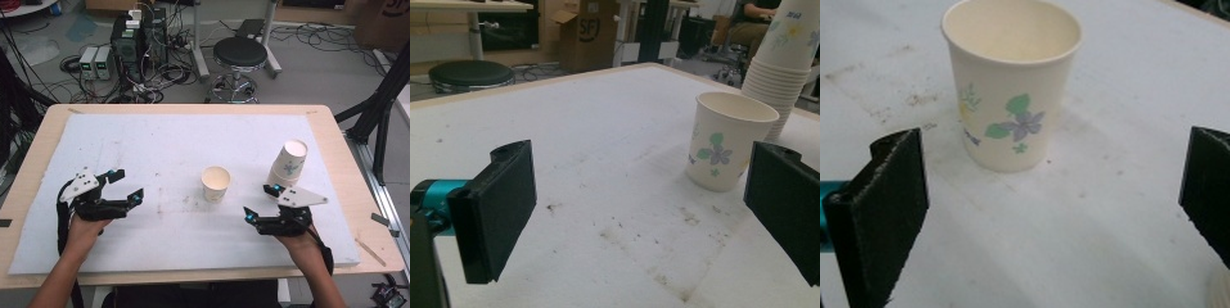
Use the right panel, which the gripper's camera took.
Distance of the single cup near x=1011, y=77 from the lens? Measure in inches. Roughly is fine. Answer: I'd estimate 7in.
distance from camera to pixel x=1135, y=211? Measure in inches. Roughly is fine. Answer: Around 8in.
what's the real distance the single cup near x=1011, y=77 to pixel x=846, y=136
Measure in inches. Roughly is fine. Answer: Just about 5in.
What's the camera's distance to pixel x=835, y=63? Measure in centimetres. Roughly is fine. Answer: Somewhere near 29cm.
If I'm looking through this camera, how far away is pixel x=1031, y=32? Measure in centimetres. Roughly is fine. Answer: I'd estimate 21cm.
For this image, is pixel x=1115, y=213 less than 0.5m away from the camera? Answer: Yep
